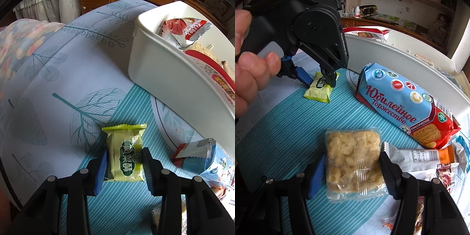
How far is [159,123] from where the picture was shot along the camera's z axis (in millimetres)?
138

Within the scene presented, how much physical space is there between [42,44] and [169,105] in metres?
0.248

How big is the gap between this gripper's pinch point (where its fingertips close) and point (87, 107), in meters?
0.068

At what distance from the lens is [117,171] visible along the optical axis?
0.345ft

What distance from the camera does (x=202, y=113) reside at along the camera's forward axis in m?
0.097

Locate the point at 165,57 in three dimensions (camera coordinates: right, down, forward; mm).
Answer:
(36, -46, 70)

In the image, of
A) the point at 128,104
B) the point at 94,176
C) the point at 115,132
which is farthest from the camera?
the point at 128,104

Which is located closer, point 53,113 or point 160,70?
point 160,70

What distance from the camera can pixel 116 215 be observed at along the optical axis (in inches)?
4.27

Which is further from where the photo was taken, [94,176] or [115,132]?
[115,132]

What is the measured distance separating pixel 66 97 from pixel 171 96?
5.00 inches

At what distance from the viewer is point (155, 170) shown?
7.4 cm

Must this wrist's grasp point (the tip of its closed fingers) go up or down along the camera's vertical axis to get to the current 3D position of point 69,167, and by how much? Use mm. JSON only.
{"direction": "down", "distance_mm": 19}

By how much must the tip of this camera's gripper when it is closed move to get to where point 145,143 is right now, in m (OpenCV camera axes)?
(0.028, -0.009, 0.002)

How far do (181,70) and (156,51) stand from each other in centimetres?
2.4

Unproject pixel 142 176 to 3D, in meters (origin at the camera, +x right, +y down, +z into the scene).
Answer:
(0.030, 0.071, 0.119)

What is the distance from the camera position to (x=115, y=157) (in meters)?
0.107

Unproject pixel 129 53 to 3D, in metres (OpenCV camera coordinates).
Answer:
(0.017, -0.101, 0.153)

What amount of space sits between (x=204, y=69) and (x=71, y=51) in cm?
17.7

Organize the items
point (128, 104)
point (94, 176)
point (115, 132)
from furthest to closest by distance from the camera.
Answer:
1. point (128, 104)
2. point (115, 132)
3. point (94, 176)

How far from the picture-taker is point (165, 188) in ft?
0.187

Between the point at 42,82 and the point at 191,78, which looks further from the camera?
the point at 42,82

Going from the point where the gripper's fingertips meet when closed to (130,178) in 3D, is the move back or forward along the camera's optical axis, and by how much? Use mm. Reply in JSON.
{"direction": "back", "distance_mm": 24}

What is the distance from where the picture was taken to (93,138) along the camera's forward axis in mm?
126

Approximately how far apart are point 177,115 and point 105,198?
15.0 centimetres

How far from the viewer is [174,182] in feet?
0.187

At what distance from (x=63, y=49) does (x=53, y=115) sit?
11.3 centimetres
